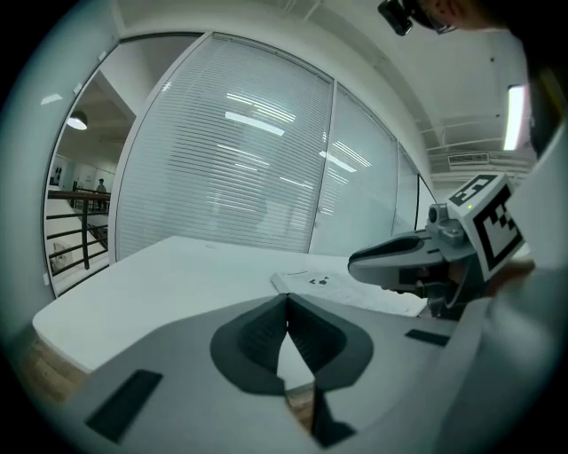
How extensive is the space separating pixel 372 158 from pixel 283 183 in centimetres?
93.6

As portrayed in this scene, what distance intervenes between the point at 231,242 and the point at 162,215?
1.170ft

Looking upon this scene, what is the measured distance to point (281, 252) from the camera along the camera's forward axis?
70.3 centimetres

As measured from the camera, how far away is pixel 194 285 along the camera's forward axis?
0.236 meters

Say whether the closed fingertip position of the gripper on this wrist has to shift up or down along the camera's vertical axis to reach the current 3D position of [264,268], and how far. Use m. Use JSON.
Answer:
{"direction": "down", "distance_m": 0.085}

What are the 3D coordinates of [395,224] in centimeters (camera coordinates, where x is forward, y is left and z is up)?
(124.1, -124.6, 2.0)

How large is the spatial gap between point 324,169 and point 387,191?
0.853 m

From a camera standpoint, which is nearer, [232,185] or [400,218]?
[232,185]

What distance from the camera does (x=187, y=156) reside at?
0.516 meters

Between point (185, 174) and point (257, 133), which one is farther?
point (257, 133)

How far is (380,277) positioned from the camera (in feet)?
0.418

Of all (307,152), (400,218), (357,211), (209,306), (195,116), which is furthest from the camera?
(400,218)

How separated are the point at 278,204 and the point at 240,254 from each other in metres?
0.345

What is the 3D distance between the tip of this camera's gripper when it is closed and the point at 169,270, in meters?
0.320

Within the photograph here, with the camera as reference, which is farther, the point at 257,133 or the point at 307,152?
the point at 307,152

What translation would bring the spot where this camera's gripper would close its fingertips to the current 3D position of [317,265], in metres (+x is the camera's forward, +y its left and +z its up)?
(0.462, -0.141, -0.120)

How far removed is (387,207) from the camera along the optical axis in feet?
3.771

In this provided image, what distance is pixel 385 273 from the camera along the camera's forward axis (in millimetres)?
121

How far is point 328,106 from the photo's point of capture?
0.794 m

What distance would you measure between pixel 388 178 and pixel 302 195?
107.8 centimetres

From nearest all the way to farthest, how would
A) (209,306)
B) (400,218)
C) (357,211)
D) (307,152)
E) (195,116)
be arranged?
(209,306) < (195,116) < (307,152) < (357,211) < (400,218)

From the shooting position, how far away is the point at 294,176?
74.2cm

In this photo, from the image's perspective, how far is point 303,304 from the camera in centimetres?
8.6

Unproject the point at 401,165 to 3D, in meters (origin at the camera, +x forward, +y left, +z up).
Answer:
(1.257, -1.466, 0.765)

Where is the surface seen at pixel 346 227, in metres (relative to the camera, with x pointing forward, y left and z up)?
(0.928, -0.461, -0.006)

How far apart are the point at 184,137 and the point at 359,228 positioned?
1.291 metres

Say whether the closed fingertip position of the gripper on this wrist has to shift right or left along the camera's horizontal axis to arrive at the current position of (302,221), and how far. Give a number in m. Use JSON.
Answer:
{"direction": "right", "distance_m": 0.101}
